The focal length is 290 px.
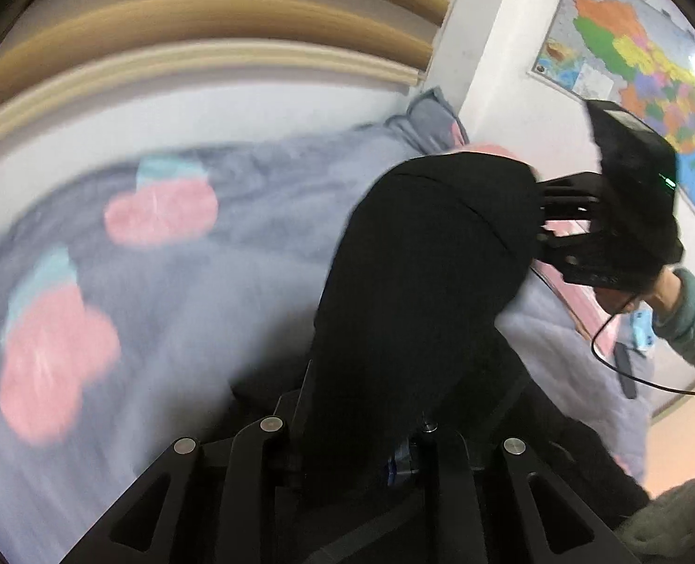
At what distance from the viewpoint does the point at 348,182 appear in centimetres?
61.5

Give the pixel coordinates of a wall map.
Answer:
[639, 63]

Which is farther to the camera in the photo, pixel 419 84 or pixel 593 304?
pixel 419 84

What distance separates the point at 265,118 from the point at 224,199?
273mm

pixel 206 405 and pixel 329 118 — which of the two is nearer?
pixel 206 405

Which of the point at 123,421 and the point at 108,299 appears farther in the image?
the point at 108,299

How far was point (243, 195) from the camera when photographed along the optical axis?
19.65 inches

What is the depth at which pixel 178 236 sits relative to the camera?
15.82 inches

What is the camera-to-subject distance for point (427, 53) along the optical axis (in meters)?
0.682

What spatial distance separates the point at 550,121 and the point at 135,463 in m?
1.263

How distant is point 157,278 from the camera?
1.132 ft

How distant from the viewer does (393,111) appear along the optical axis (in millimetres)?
841

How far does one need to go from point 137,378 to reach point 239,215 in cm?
31.7

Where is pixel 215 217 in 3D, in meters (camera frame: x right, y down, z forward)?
(-0.225, -0.112, 0.451)

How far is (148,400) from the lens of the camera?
0.798 ft

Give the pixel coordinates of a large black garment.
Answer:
(419,278)

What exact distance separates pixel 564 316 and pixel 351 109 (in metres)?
0.785

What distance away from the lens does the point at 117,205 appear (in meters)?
0.380

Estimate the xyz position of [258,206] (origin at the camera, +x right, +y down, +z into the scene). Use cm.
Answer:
(-16.1, -13.7, 49.4)
